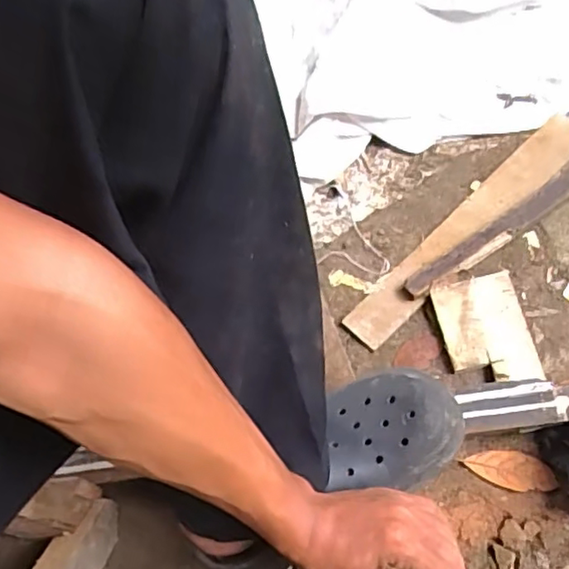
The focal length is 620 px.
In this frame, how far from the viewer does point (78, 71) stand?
243mm

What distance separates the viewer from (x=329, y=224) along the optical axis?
862 mm

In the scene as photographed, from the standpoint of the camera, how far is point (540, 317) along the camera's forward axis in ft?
2.406

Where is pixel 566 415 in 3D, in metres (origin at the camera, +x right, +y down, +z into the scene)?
(0.309, 0.143, 0.628)

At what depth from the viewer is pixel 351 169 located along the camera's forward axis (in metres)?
0.894

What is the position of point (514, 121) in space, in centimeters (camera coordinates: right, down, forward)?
(32.9, -22.9, 87.8)

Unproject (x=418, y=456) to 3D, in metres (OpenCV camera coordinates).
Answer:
(0.112, 0.145, 0.494)

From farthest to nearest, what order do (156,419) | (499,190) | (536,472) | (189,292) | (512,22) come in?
(512,22)
(499,190)
(536,472)
(189,292)
(156,419)

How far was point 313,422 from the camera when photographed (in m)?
0.438

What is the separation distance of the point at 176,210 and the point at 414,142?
25.54 inches

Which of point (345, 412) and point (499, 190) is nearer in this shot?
point (345, 412)

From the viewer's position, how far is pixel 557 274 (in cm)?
76.0

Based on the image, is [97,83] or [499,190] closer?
[97,83]

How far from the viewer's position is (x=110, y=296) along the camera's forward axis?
11.05 inches

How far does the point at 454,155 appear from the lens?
877 millimetres

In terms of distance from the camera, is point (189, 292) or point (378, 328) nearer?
point (189, 292)

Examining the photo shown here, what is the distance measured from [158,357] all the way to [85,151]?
0.307ft

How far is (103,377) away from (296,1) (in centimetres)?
93.0

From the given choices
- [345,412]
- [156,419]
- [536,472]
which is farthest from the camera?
[536,472]

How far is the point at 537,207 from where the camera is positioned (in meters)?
0.780

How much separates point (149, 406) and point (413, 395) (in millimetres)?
279

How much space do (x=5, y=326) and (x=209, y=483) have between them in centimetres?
15.0

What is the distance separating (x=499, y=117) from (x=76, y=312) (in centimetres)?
77.3
